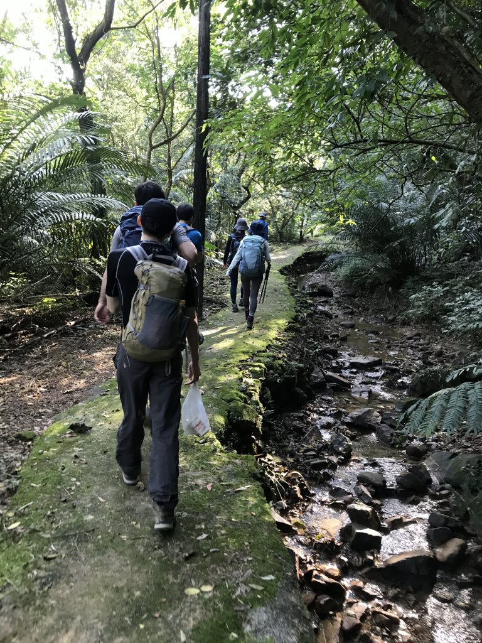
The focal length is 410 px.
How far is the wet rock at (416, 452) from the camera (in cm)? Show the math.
Endpoints: (405, 450), (427, 450)
Real span ~ 26.6 cm
Apparent span = 427 - 405 = 22 px
Depth = focal length * real span / apparent span = 410 * 26.6 / 22 = 495.7 cm
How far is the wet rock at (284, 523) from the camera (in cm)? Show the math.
Endpoints: (271, 512), (296, 531)
Real span ~ 25.8 cm
Apparent span = sqrt((296 - 271)**2 + (531 - 512)**2) = 31 px
Depth = focal length * real span / apparent span = 410 * 25.8 / 31 = 341.2 cm
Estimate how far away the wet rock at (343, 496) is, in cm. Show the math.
Endpoints: (329, 491), (354, 498)
Real span ~ 25.5 cm
Apparent span = sqrt((354 - 329)**2 + (498 - 491)**2) = 26 px
Depth = focal length * real span / apparent span = 410 * 25.5 / 26 = 402.1 cm
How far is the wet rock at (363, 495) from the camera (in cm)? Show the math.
Endpoints: (355, 485), (372, 504)
Real span ~ 24.9 cm
Apparent span = sqrt((372 - 355)**2 + (504 - 485)**2) = 25 px
Depth = focal length * real span / apparent span = 410 * 24.9 / 25 = 408.4 cm
